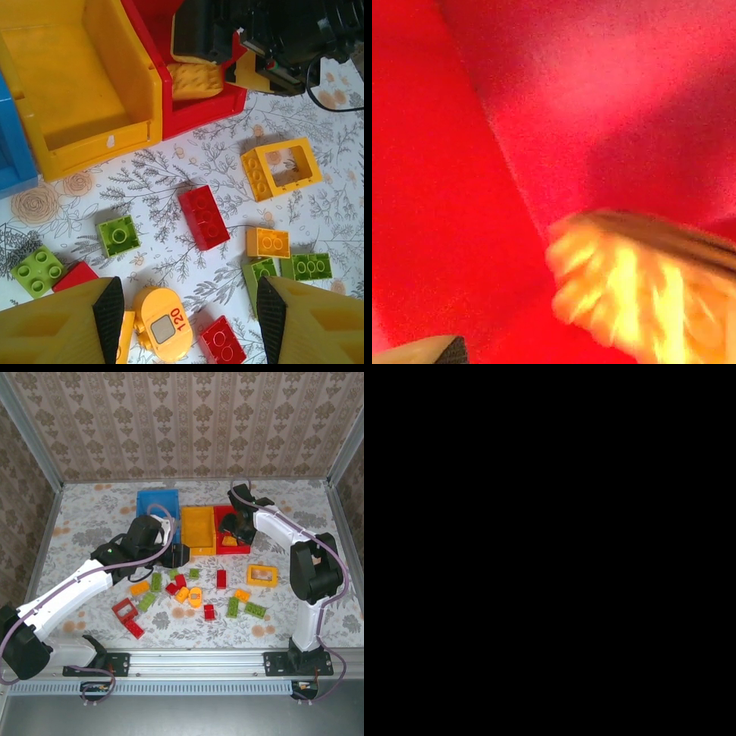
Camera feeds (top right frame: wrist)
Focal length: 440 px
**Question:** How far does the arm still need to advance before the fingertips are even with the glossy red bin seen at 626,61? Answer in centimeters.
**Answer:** 8.4 centimetres.

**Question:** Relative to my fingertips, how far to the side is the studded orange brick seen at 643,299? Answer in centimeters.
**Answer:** Right by 0.5 centimetres.

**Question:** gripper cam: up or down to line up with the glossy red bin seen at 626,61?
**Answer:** Up.

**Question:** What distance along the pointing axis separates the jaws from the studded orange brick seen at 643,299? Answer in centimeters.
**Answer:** 2.0 centimetres.

